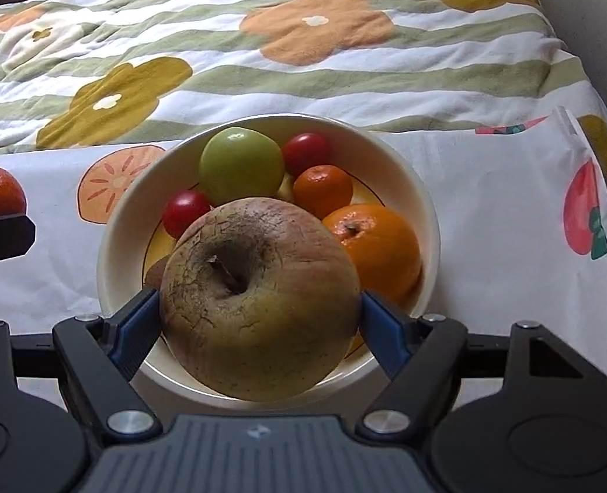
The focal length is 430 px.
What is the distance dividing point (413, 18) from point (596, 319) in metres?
0.706

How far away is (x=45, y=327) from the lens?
258 mm

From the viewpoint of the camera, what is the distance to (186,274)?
0.123 metres

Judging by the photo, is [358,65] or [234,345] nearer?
[234,345]

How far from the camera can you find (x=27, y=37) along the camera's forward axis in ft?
2.843

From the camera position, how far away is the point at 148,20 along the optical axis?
0.844 m

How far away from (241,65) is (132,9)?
0.471 metres

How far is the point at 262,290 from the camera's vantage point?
0.386ft

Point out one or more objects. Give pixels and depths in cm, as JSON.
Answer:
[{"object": "bowl", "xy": [119, 243], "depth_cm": 25.8}, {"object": "small mandarin", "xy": [323, 187], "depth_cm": 25.9}, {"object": "green apple", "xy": [241, 166], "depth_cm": 25.7}, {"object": "large russet apple", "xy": [259, 294], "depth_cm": 11.7}]

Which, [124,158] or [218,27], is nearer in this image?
[124,158]

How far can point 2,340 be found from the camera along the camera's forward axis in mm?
73

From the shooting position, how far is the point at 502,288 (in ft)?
0.808

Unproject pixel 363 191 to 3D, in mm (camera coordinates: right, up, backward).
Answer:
(40, 36, -285)

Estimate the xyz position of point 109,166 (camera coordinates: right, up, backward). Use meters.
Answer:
(-0.163, 0.065, -0.337)

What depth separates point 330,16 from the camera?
0.747m

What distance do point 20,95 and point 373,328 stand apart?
38.07 inches

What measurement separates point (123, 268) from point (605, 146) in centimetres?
60.1
